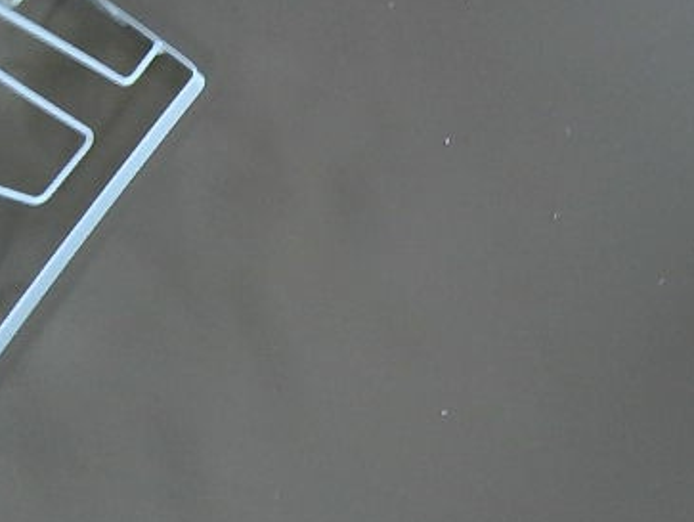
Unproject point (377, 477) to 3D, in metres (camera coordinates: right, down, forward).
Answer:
(0.015, 0.102, 0.424)

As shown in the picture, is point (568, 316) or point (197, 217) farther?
point (197, 217)

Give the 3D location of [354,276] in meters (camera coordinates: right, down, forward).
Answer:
(0.004, 0.008, 0.440)

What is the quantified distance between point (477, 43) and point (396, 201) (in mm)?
92

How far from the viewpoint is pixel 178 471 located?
0.439m

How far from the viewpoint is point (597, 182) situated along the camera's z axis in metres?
0.429

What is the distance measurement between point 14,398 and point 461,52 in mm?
281

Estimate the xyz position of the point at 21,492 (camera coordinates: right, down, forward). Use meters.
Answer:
(-0.155, 0.111, 0.449)

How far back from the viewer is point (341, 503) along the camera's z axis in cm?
42.5

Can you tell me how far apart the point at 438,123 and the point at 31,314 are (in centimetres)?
22.4

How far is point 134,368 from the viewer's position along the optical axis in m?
0.450

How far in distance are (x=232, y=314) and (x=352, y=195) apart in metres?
0.083

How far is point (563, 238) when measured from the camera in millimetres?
427

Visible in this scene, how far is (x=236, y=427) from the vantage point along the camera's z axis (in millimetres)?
438

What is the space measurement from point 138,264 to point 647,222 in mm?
253

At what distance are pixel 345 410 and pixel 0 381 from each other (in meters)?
0.171

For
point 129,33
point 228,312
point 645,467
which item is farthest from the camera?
point 129,33

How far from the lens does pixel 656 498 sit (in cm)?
40.3

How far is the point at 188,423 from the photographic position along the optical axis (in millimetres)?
442

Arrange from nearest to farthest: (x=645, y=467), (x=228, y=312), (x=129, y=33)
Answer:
(x=645, y=467), (x=228, y=312), (x=129, y=33)

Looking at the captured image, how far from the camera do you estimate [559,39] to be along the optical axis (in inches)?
17.43

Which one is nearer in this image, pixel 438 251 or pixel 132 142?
pixel 438 251

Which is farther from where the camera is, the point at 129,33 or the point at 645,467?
the point at 129,33
